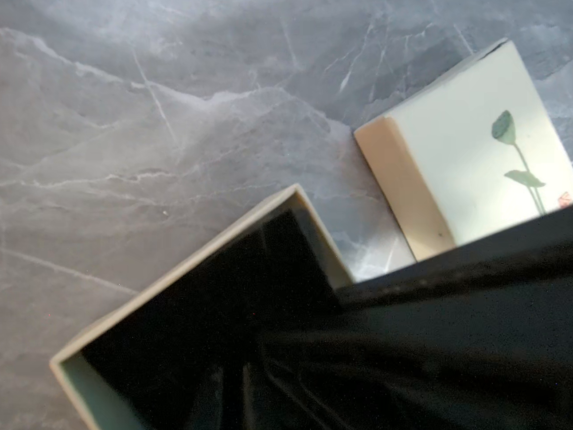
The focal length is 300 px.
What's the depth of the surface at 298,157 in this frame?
0.140 m.
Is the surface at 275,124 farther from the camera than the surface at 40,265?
Yes.
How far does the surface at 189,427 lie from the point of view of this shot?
0.067 m.
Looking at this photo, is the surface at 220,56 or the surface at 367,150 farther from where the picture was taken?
The surface at 367,150.
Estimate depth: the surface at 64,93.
0.100 m.
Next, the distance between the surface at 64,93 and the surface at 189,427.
0.115 m.
